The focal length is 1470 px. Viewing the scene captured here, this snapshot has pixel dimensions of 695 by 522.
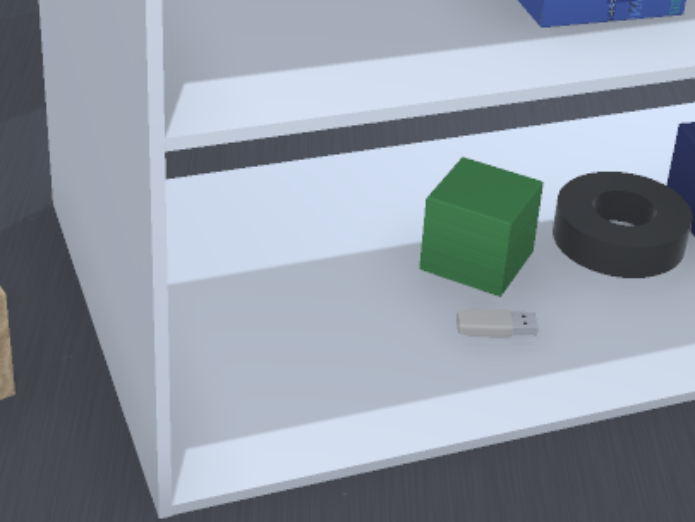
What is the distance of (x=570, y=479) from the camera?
620 mm

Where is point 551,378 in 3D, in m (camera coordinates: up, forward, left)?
(-0.053, 0.664, -0.092)

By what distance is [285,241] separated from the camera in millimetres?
739

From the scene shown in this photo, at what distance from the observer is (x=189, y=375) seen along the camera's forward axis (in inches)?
25.72

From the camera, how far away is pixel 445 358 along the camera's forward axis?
0.672 meters

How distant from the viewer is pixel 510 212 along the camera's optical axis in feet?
2.272

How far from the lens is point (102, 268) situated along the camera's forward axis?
0.634 m

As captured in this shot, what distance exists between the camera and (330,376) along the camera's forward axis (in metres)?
0.657

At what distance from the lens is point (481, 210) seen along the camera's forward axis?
0.692 m

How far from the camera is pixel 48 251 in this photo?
2.397 feet
